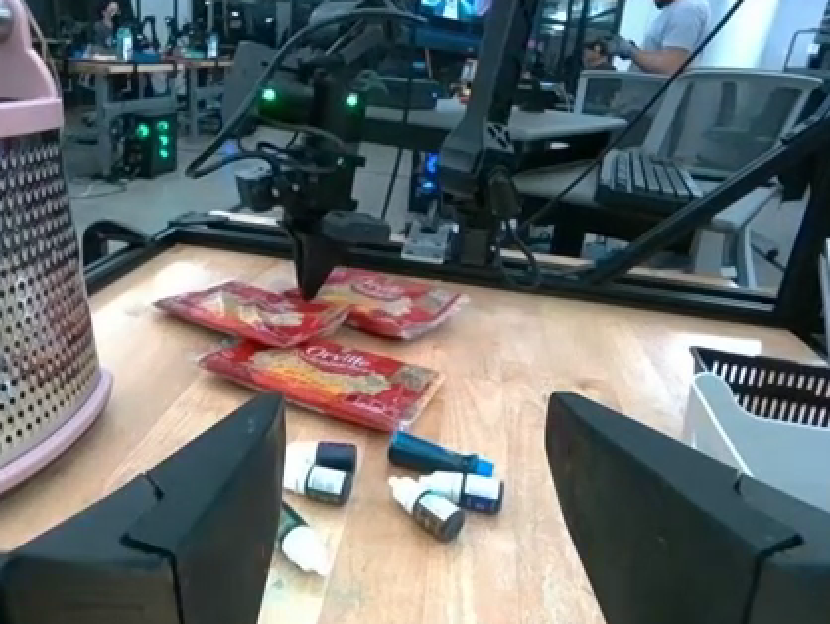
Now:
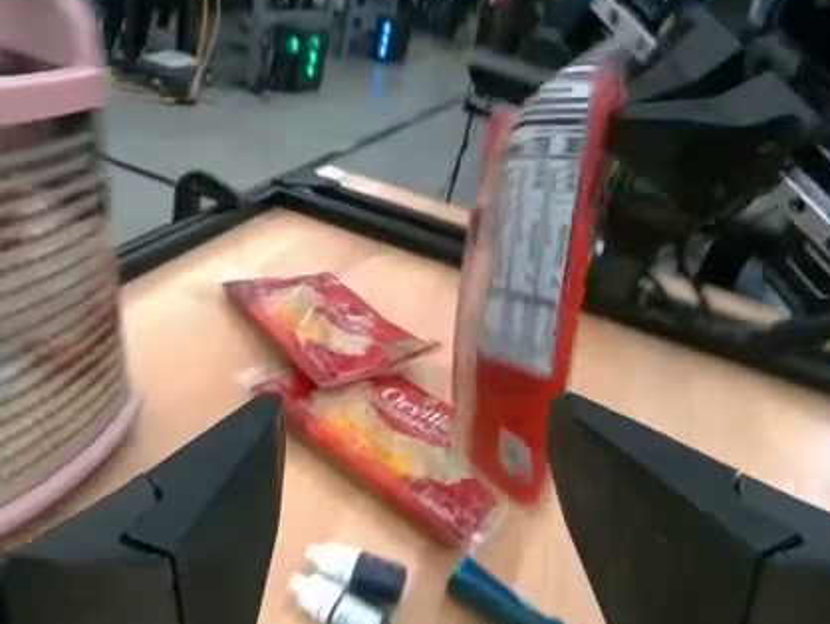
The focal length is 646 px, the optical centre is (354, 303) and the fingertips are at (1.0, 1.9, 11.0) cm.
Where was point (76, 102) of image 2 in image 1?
[49, 121]
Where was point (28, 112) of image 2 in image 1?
[22, 127]
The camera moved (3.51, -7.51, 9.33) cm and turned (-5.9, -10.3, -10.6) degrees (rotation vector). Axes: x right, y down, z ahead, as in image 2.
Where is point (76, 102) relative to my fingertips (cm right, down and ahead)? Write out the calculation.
Same point in image 1: (49, 121)
Lens distortion: small
Corrected for the turn = (49, 121) rotated by (5.9, 10.3, 10.6) degrees = (215, 19)
Shift in x = 215 - 76 = 139 px
Pixels from centre = 215 - 354 = -139 px
Depth = (focal length × move right - pixels from centre × move ahead) / shift = (646 × 3.51 - (-139) × 9.33) / 139 = (2267.46 - (-1296.87)) / 139 = 3564.33 / 139 = 25.6 cm
Right of the camera ≈ -11.2 cm
Down from the camera ≈ -8.1 cm
Offset = (right, down, depth) - fingertips = (-11.2, -8.1, 25.6) - (1.0, 1.9, 11.0) = (-12.2, -10.0, 14.6) cm
Between the fingers? no
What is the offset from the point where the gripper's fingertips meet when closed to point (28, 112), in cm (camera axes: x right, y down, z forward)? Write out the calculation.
Same point in image 1: (22, 127)
Lens distortion: small
Corrected for the turn = (22, 127) rotated by (5.9, 10.3, 10.6) degrees = (190, 21)
Shift in x = 190 - 28 = 162 px
Pixels from centre = 190 - 354 = -164 px
Depth = (focal length × move right - pixels from centre × move ahead) / shift = (646 × 3.51 - (-164) × 9.33) / 162 = (2267.46 - (-1530.12)) / 162 = 3797.58 / 162 = 23.4 cm
Right of the camera = (x - centre x) × depth / focal length = (28 - 354) × 23.4 / 646 = -11.8 cm
Down from the camera = (y - centre y) × depth / focal length = (112 - 303) × 23.4 / 646 = -6.9 cm
Offset = (right, down, depth) - fingertips = (-11.8, -6.9, 23.4) - (1.0, 1.9, 11.0) = (-12.8, -8.8, 12.4) cm
Between the fingers? no
